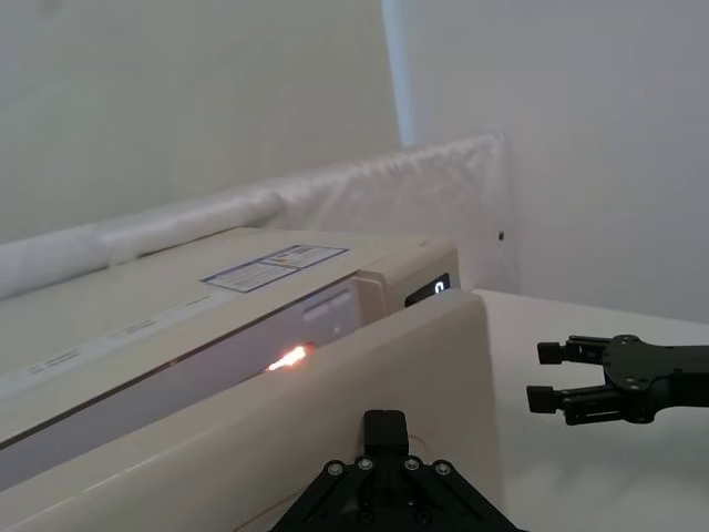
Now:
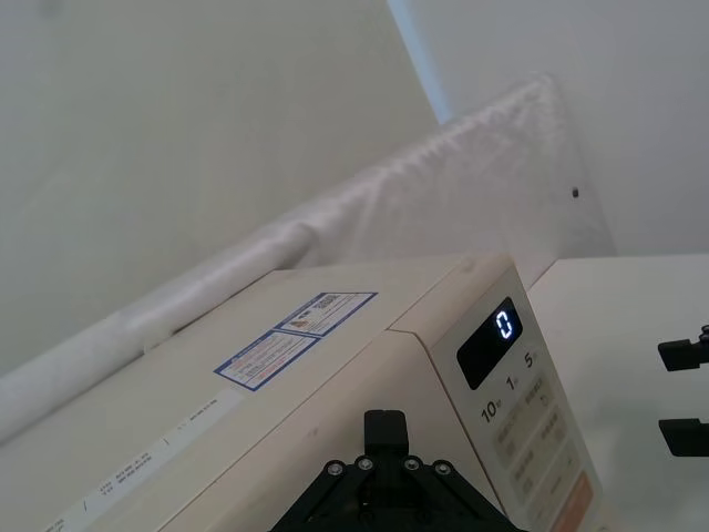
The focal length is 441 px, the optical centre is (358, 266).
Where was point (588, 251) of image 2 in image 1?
[500, 288]
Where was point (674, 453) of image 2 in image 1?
[531, 411]
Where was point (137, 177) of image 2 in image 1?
[129, 110]
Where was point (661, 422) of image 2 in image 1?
[528, 387]
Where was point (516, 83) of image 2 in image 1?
[476, 131]
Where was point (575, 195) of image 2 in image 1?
[500, 238]
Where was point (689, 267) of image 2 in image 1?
[573, 313]
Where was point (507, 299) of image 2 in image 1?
[446, 274]
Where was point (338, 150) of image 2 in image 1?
[313, 142]
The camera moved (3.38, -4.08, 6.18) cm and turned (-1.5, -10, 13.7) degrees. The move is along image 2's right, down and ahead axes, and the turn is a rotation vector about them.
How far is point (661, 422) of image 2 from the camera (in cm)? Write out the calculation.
Same point in image 1: (528, 387)
Lens distortion: small
Without the rotation = (528, 387) rotated by (1.5, 10, -13.7) degrees = (647, 328)
Disparity in y = 328 - 422 = -94 px
Pixels from centre = 328 - 266 = 62 px
Depth = (focal length * move down - pixels from centre * move ahead) / disparity = (441 * (-4.08) - 62 * 6.18) / (-94) = (-1799.28 - 383.16) / (-94) = -2182.44 / (-94) = 23.2 cm
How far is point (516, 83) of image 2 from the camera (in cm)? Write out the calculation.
Same point in image 1: (476, 131)
Lens distortion: small
Without the rotation = (476, 131) rotated by (1.5, 10, -13.7) degrees = (524, 75)
Disparity in x = 524 - 516 = 8 px, too small to triangulate
Estimated depth ≈ 76.2 cm
